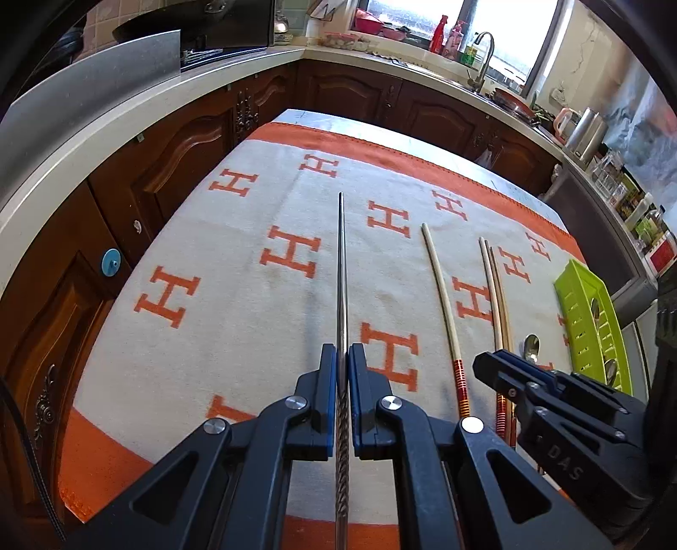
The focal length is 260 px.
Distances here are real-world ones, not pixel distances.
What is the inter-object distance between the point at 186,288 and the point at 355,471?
175 mm

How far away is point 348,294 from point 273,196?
13.2 cm

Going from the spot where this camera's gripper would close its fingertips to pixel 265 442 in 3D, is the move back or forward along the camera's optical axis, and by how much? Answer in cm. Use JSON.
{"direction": "back", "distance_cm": 7.0}

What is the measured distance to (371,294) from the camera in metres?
0.206

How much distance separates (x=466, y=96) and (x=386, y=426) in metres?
0.995

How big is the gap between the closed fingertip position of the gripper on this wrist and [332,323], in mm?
56

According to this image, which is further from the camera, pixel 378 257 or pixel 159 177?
pixel 159 177

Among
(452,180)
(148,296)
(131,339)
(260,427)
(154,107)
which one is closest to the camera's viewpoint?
(260,427)

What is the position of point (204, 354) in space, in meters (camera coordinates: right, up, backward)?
(-0.088, -0.045, -0.154)

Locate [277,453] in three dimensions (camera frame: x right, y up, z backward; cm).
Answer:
(-1.5, -4.3, -5.7)

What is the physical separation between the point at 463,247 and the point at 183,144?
0.438 meters

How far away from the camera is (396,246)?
0.243 metres

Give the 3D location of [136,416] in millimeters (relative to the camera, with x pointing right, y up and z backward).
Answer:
(-132, -85, -117)

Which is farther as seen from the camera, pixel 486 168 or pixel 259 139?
pixel 486 168

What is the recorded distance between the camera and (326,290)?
0.656 ft

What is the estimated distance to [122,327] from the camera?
0.147m

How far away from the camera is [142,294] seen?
0.165m

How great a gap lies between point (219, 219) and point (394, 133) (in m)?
0.382

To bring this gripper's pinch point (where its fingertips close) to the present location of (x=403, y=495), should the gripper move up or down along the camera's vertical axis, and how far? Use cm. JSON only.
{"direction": "down", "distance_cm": 1.6}

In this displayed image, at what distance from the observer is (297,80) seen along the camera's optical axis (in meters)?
0.693

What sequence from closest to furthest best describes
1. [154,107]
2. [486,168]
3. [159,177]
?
[154,107] → [159,177] → [486,168]

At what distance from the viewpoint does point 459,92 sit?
0.631 m

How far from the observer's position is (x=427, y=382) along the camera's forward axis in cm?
17.2

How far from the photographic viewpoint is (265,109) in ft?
1.889

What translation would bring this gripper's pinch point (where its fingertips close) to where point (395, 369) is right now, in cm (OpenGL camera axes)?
(4.1, -2.3, -4.3)

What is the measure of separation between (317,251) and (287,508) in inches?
7.69

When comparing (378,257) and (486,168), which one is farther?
(486,168)
